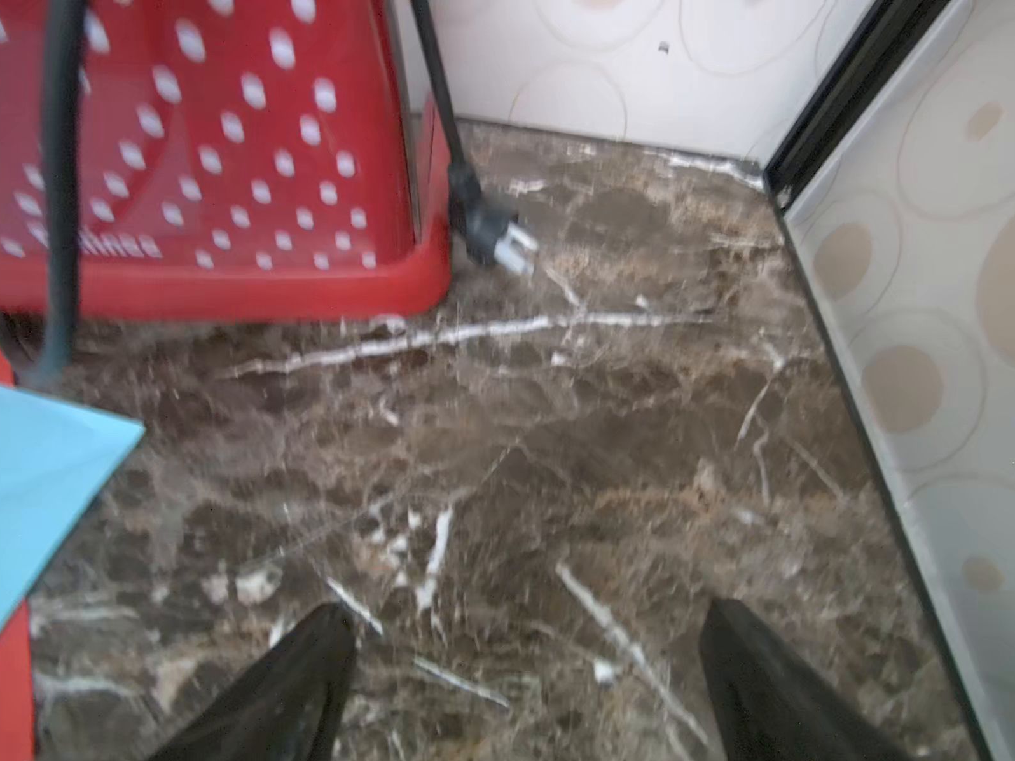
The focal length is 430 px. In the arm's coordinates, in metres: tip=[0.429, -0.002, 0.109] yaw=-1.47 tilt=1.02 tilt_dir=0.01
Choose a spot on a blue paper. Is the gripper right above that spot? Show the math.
Blue paper: at (19, 456)
Where the gripper would land: (494, 641)
Gap right in the image ~ -0.207 m
Gap up in the image ~ 0.061 m
Image right, in the arm's axes = (cos(yaw), sin(yaw)) = (cos(-1.47), sin(-1.47)) = (0.101, -0.995)
Image up, in the arm's axes = (-sin(yaw), cos(yaw)) = (0.995, 0.101)
Move = gap right * image right + gap up * image up = -0.207 * (0.101, -0.995) + 0.061 * (0.995, 0.101) = (0.040, 0.212) m
Goal = tip + move = (0.429, -0.002) + (0.040, 0.212) = (0.469, 0.210) m
Distance to move = sqrt(0.040**2 + 0.212**2) = 0.216 m
Lined up (within 0.02 m)? 0.216 >= 0.02, so no
